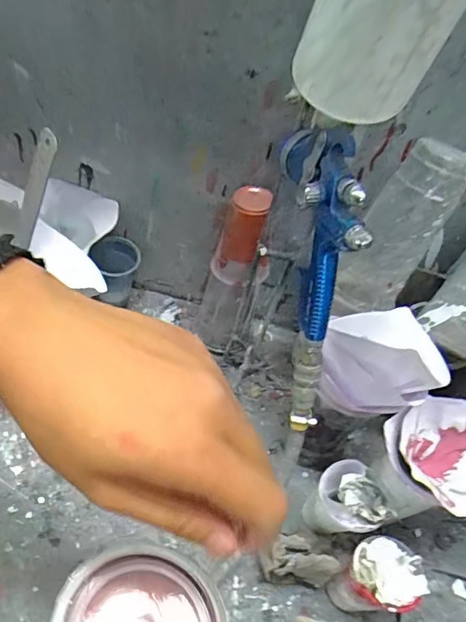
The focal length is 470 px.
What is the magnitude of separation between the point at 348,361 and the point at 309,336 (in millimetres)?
61

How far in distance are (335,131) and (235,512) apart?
1.057ft

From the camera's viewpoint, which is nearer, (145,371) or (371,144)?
(145,371)

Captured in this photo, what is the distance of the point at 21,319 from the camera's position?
0.580 feet

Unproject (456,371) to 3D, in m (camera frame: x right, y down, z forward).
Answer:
(0.256, 0.082, 0.609)

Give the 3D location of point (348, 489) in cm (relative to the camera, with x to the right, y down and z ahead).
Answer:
(11.9, 19.3, 50.1)

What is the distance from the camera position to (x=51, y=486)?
53.5 cm

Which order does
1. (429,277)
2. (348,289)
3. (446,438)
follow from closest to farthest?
1. (446,438)
2. (348,289)
3. (429,277)

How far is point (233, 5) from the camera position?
51.4cm

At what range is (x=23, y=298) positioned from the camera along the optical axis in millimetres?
182

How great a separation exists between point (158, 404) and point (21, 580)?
1.481 feet

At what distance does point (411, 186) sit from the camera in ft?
1.75

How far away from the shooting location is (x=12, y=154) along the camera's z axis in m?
0.64

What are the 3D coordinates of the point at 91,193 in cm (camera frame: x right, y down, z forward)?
(-19.4, -14.7, 65.2)

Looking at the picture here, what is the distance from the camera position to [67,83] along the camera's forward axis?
56.3cm

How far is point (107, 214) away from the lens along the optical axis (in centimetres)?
65.6

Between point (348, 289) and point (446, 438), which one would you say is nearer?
point (446, 438)

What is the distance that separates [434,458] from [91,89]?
55.7 cm

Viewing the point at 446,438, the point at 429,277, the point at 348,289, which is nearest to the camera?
the point at 446,438

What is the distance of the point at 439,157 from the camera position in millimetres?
513

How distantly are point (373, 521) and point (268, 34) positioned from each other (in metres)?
0.48

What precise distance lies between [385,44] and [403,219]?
0.22 metres
